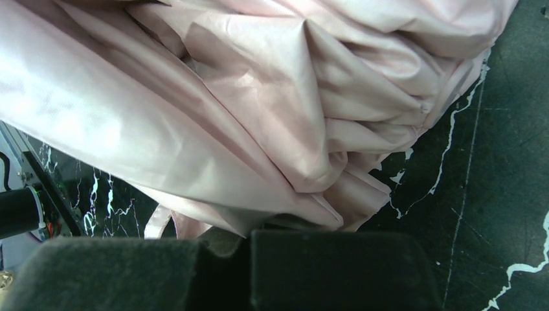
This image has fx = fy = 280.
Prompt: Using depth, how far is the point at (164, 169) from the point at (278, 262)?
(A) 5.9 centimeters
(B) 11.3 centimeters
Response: (A) 5.9 centimeters

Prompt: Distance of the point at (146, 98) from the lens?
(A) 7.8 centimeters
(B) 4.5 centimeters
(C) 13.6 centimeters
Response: (A) 7.8 centimeters

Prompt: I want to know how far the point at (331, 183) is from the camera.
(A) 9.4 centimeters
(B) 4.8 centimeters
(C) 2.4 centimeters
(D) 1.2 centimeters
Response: (A) 9.4 centimeters

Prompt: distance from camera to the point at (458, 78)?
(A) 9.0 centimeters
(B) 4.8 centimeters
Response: (A) 9.0 centimeters

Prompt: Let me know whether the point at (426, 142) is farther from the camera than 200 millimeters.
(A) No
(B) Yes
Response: (A) No

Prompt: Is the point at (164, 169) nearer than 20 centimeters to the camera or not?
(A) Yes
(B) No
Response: (A) Yes

